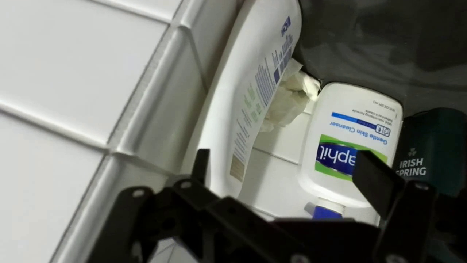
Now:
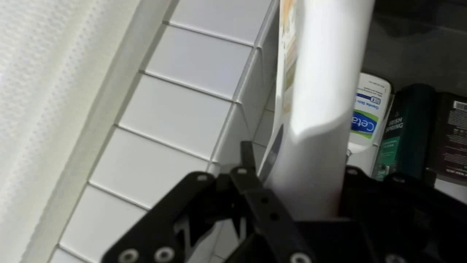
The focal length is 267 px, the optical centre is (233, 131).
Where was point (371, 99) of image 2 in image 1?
[377, 129]
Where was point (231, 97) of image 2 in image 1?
[106, 139]
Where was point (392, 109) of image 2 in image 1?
[399, 143]
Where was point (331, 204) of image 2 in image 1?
on the gripper
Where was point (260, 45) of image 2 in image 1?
[187, 23]
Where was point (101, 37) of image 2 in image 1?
out of view
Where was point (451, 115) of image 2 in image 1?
out of view
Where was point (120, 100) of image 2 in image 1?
out of view
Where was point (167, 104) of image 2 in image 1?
out of view
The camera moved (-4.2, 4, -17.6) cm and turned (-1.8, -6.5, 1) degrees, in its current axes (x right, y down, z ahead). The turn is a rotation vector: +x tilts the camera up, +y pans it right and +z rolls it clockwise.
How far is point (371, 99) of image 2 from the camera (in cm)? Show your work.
Same point in image 1: (377, 129)
Lens distortion: small
Corrected for the turn = (377, 129) rotated by (1.8, 6.5, -1) degrees = (419, 117)
Parallax in x = 419 - 371 = 48 px
Pixels from centre = 419 - 233 = 186 px
Depth = (focal length · move right - pixels from centre · move ahead) / parallax = (267 · (-4.2) - 186 · (-17.6)) / 48 = (-1121.4 - (-3273.6)) / 48 = 2152.2 / 48 = 44.8 cm
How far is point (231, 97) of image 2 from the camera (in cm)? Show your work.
Same point in image 1: (106, 139)
Lens distortion: small
Corrected for the turn = (106, 139) rotated by (1.8, 6.5, -1) degrees = (142, 132)
Parallax in x = 142 - 231 = -89 px
Pixels from centre = 142 - 233 = -91 px
Depth = (focal length · move right - pixels from centre · move ahead) / parallax = (267 · (-4.2) - (-91) · (-17.6)) / (-89) = (-1121.4 - 1601.6) / (-89) = -2723 / (-89) = 30.6 cm
